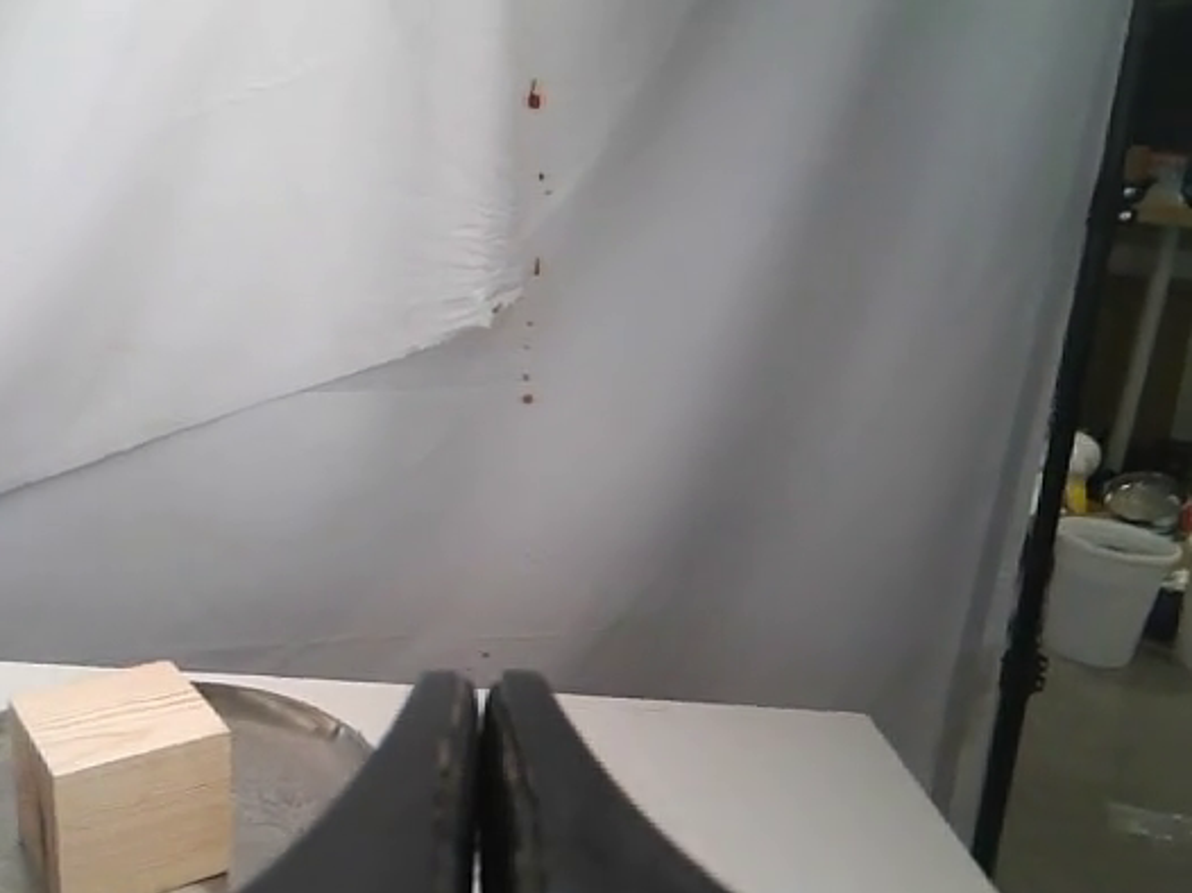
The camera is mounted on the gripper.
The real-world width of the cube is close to 10 centimetres.
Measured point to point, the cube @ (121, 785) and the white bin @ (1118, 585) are 283 centimetres apart.
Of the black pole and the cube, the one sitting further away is the black pole.
